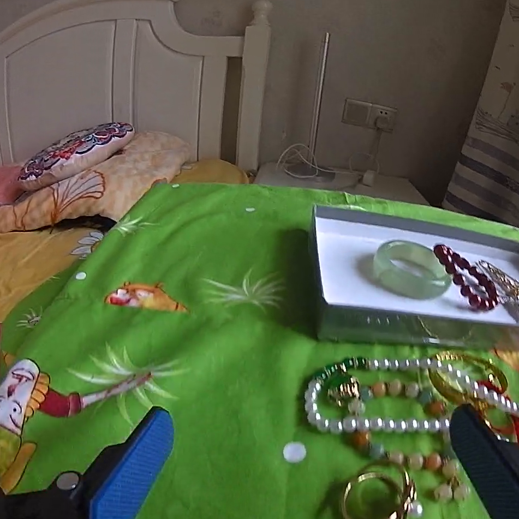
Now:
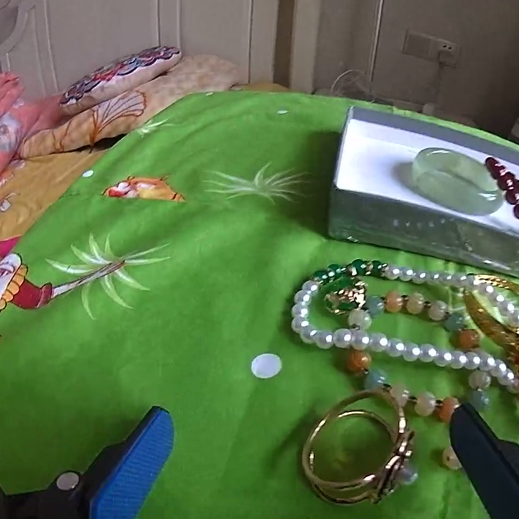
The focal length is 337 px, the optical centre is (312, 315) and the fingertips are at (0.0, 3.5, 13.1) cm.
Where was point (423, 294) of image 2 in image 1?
[400, 379]
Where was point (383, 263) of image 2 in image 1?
[366, 358]
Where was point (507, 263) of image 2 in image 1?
[460, 340]
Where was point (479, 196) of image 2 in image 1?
[432, 284]
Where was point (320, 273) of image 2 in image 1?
[319, 373]
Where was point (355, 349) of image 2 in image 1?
[359, 431]
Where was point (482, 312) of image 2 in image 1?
[445, 385]
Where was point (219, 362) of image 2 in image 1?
[256, 455]
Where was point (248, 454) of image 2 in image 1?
[297, 518]
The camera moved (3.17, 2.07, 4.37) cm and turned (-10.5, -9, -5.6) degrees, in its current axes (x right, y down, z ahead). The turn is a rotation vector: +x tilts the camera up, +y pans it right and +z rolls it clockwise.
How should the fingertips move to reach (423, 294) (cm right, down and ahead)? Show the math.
Match in image 1: (400, 379)
Lens distortion: too large to triangulate
Depth by eye ≈ 16.9 cm
Right of the camera ≈ 5.8 cm
Down from the camera ≈ -1.1 cm
From the fingertips = (right, down, depth) − fingertips = (5.8, -1.1, 16.9) − (0.0, 3.5, 13.1) = (5.8, -4.6, 3.8) cm
Between the fingers? no
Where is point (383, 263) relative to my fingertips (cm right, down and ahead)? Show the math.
Match in image 1: (366, 358)
Lens distortion: small
Corrected for the turn = (366, 358) rotated by (10.5, 9, 5.6) degrees = (420, 304)
Disparity in y = 304 − 263 = 41 px
Pixels from centre = 304 − 315 = -11 px
Depth = (focal length × move down − pixels from centre × move ahead) ÷ disparity = (337 × 2.07 − (-11) × 4.37) ÷ 41 = (697.59 − (-48.07)) ÷ 41 = 745.66 ÷ 41 = 18.2 cm
Right of the camera ≈ 4.0 cm
Down from the camera ≈ -2.9 cm
From the fingertips = (right, down, depth) − fingertips = (4.0, -2.9, 18.2) − (0.0, 3.5, 13.1) = (4.0, -6.4, 5.1) cm
Between the fingers? no
